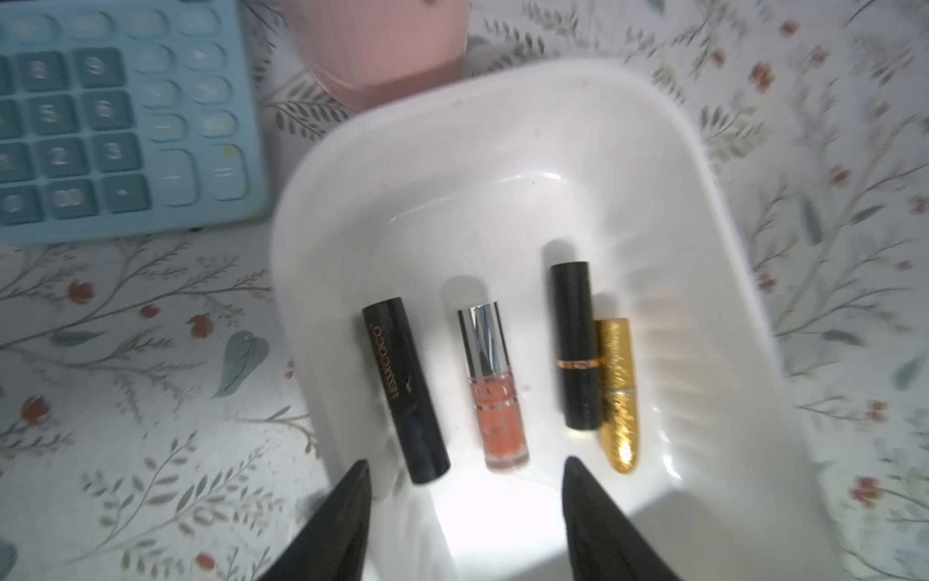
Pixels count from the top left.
Input: how much further forward from the gripper tips to the gloss tube at (x=385, y=315)
[cm] Reply in plain English.
Output: That'd be 6.3 cm.
Input: to reach the gloss tube at (x=385, y=315) do the jaws go right? (Y/N)
Output: N
Input: How far do I shift left or right to line up with the gold lipstick at (x=617, y=370) in cm? Reply in plain English.
Output: For the gold lipstick at (x=617, y=370): 7.5 cm right.
Input: Looking at this photo, what's the depth of the gold lipstick at (x=617, y=370) in cm? Reply in plain English.
Output: Roughly 16.0 cm from the viewpoint.
